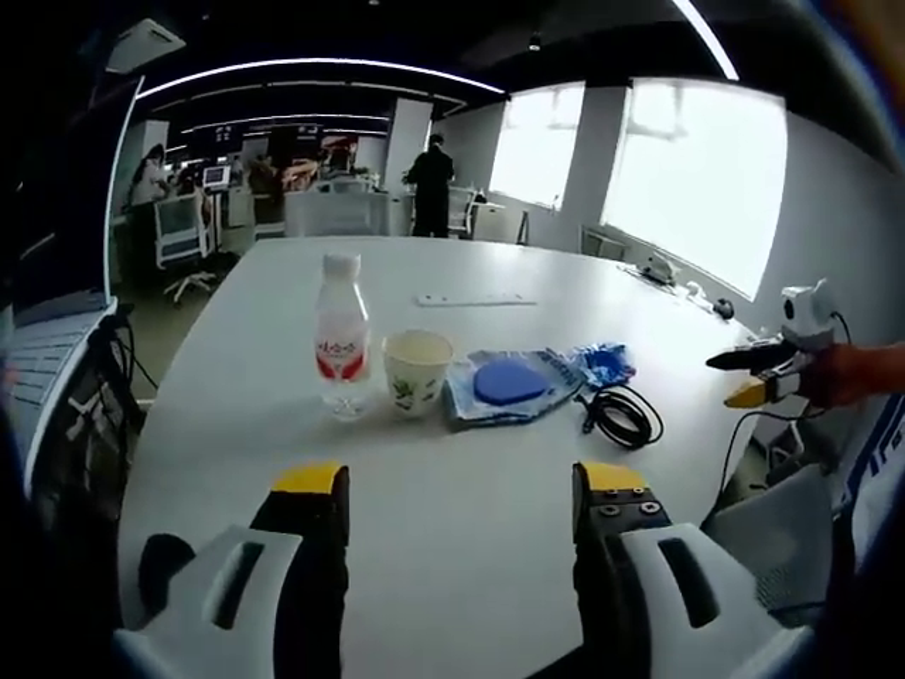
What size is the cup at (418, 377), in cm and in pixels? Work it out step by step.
True size ≈ 9.3 cm
Edges: (418, 330), (418, 415)
Size in the image = 415 - 330 = 85 px
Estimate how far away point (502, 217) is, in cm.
350.8
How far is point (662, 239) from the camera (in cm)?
215.3
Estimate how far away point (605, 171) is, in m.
2.476
